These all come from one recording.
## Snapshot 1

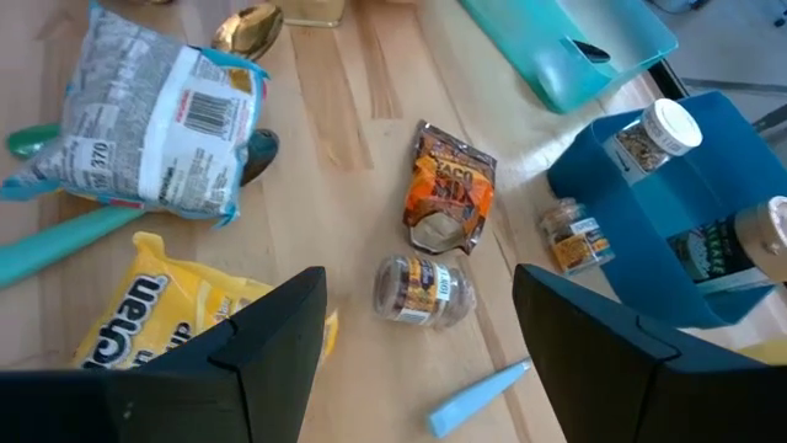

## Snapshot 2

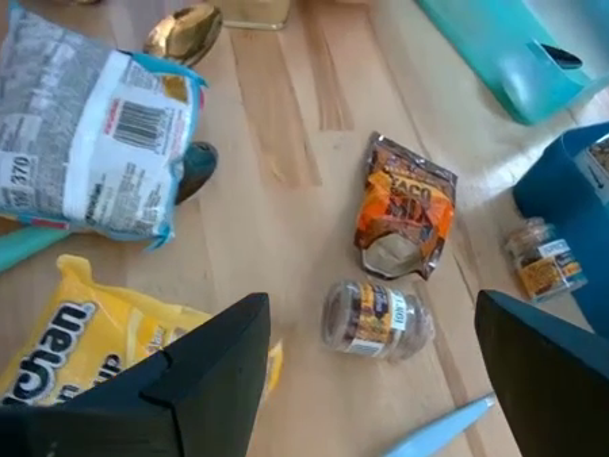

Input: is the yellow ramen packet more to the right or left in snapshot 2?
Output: left
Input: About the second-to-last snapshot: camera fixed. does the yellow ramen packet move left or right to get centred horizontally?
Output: right
